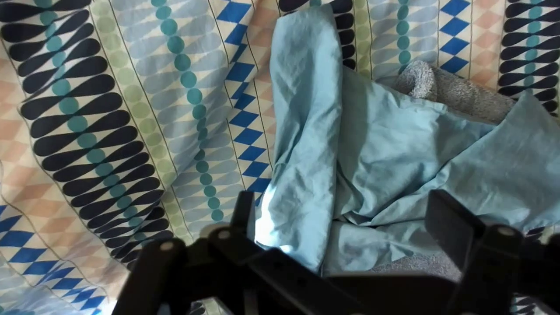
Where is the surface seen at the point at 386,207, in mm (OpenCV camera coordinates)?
(146, 67, 451)

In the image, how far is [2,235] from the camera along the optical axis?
385 mm

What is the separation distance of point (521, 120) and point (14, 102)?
616mm

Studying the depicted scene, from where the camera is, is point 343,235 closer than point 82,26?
No

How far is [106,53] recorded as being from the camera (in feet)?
1.196

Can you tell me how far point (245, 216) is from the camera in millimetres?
128

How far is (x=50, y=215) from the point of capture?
39.7 centimetres

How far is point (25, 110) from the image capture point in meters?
0.356

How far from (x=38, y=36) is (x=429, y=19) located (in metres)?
0.464

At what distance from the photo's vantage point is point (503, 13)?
0.422 meters

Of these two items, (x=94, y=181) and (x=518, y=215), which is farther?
(x=518, y=215)

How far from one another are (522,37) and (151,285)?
1.780ft

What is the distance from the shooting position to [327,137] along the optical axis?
15.71 inches

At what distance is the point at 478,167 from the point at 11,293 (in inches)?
25.71

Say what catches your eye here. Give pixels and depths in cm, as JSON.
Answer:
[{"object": "blue pillow case", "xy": [393, 144], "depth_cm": 41.7}, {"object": "gray towel", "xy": [472, 97], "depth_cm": 42.3}]

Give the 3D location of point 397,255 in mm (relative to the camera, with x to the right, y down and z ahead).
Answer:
(167, 139, 469)

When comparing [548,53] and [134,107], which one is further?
[548,53]

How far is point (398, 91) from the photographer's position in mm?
435
